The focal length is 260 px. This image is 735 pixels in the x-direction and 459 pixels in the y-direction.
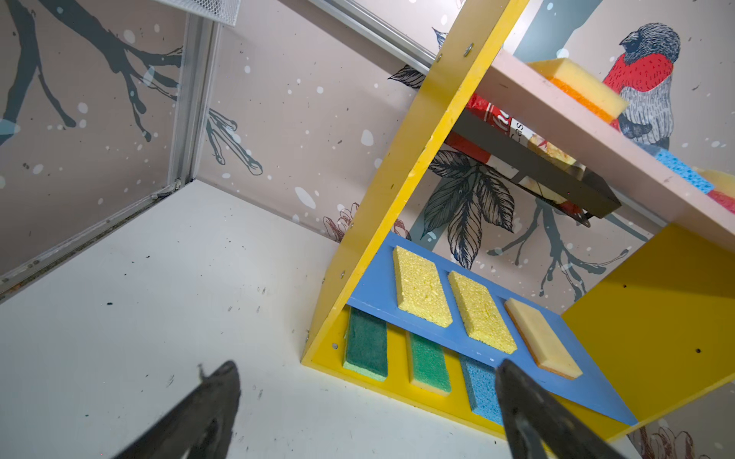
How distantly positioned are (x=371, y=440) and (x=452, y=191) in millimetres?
505

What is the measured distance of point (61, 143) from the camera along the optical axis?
0.334 m

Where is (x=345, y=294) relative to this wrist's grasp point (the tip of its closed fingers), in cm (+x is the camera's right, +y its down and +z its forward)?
(-2.5, 2.8, 21.2)

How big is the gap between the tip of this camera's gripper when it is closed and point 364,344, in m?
0.339

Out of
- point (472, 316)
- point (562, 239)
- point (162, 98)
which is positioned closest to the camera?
point (472, 316)

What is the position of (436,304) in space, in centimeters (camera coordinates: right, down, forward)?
(9.7, 10.3, 35.4)

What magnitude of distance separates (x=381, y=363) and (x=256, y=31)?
60.1cm

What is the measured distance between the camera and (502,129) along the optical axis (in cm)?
42.7

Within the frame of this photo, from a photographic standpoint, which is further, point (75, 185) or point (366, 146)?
point (366, 146)

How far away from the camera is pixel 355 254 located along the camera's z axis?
315 millimetres

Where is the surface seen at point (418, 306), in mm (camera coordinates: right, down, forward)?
(69, 99, 334)

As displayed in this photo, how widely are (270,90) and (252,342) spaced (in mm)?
455

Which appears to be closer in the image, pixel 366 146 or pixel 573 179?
pixel 573 179

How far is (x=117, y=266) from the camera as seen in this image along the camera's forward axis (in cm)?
35.5

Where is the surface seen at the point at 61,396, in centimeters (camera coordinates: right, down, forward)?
(-28.7, 15.2, 24.3)

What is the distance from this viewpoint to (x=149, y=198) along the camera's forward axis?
21.16 inches

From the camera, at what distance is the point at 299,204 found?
65.3 centimetres

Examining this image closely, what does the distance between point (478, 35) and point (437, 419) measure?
47.5 cm

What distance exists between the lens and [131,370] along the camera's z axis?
28.0 centimetres

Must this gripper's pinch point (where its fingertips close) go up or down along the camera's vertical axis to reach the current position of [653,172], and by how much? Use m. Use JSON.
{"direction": "up", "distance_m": 0.093}

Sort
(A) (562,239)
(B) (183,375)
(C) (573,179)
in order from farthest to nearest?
(A) (562,239) > (C) (573,179) > (B) (183,375)

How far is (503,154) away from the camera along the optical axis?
43.1cm

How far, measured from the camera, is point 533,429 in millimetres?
76

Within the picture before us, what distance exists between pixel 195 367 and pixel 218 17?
421mm

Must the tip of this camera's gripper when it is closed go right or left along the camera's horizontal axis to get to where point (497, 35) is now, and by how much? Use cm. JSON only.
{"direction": "right", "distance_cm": 9.6}

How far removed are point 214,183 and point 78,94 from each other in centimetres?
30.2

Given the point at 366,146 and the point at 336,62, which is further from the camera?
the point at 366,146
